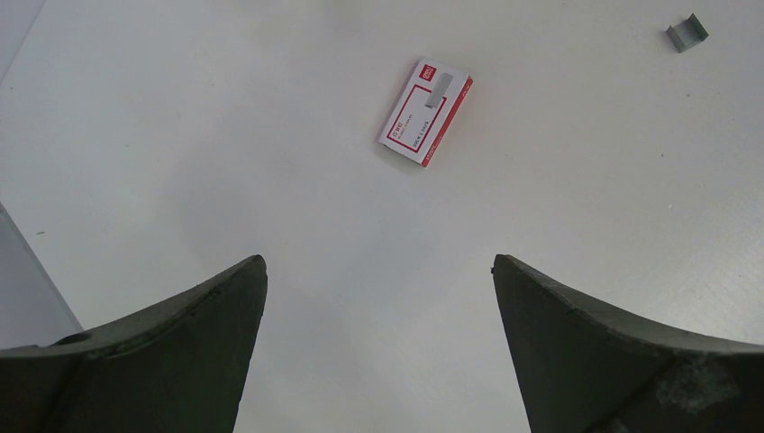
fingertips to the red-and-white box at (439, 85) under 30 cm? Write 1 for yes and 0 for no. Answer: 1
